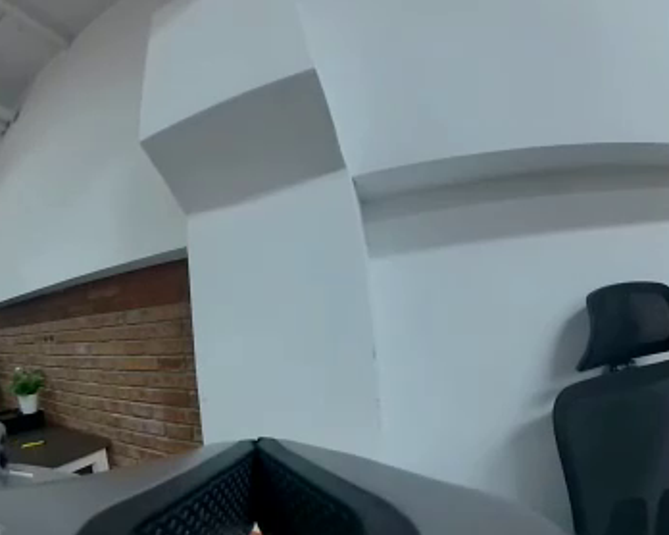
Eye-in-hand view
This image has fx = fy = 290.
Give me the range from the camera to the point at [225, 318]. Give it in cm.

60.7 cm or so.

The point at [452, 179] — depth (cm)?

I'd estimate 70.6 cm.

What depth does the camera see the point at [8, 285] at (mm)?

Around 915 mm.

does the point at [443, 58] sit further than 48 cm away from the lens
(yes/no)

Yes.

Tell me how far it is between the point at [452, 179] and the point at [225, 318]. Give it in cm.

Straight line: 63.0 cm.

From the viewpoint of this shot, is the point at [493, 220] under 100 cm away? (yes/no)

Yes.

